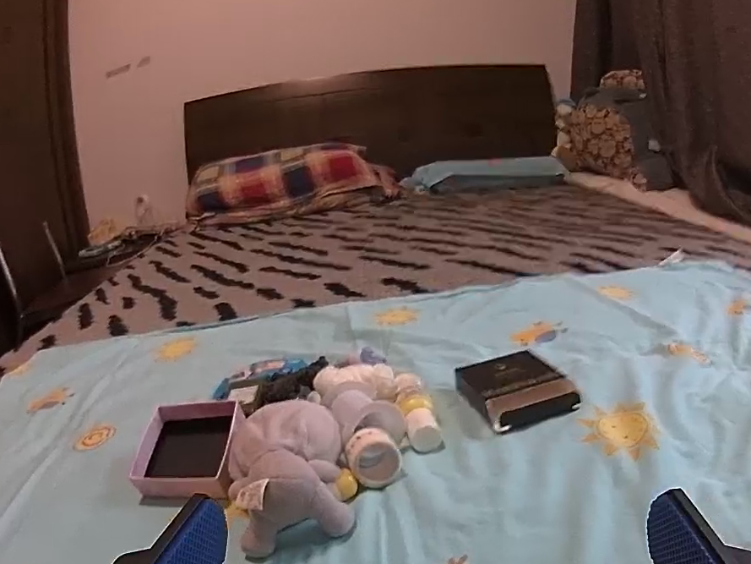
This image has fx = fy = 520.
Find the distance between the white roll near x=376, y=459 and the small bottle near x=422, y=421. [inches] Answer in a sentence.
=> The distance from the white roll near x=376, y=459 to the small bottle near x=422, y=421 is 2.1 inches.
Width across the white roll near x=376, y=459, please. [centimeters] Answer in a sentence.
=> In reality, the white roll near x=376, y=459 is 3.5 centimeters wide.
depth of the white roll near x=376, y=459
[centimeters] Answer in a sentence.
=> From where the picture was taken, the white roll near x=376, y=459 is about 32.9 centimeters away.
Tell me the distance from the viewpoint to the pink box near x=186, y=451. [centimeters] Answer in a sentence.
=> Relative to the camera, the pink box near x=186, y=451 sits at a depth of 35.5 centimeters.
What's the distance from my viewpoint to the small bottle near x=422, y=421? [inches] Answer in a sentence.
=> Along the camera's viewing axis, the small bottle near x=422, y=421 is 14.5 inches out.
